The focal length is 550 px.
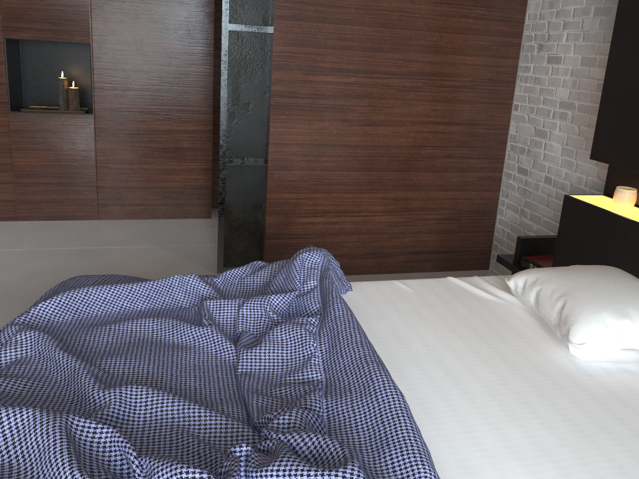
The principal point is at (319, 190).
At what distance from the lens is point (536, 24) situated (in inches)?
126

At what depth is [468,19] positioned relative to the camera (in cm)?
321

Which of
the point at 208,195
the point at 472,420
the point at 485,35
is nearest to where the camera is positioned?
the point at 472,420

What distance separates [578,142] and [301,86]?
1495mm

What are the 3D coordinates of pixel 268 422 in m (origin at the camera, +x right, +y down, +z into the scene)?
(-0.11, 0.49, 1.16)

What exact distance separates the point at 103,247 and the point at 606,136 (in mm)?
3014

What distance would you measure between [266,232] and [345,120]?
80 cm

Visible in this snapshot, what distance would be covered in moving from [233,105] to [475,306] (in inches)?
68.4

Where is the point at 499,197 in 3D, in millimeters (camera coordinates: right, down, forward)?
(1162, 46, 3557)

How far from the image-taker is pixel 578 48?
2.86 metres

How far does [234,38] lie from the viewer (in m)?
3.01

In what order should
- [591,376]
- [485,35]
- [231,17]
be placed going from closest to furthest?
[591,376] < [231,17] < [485,35]

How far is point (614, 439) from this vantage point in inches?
54.3

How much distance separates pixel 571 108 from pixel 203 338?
2306mm

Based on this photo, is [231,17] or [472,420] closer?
[472,420]

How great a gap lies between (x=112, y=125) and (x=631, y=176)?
3339 mm

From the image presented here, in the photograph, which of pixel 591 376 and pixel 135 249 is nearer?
pixel 591 376

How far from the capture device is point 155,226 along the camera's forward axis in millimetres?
4132

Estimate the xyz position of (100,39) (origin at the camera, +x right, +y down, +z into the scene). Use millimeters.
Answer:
(-1543, -1061, 3877)

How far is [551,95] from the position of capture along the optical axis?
3062 mm

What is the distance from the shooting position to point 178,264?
136 inches

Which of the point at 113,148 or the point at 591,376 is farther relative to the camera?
the point at 113,148

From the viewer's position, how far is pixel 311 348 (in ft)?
4.75
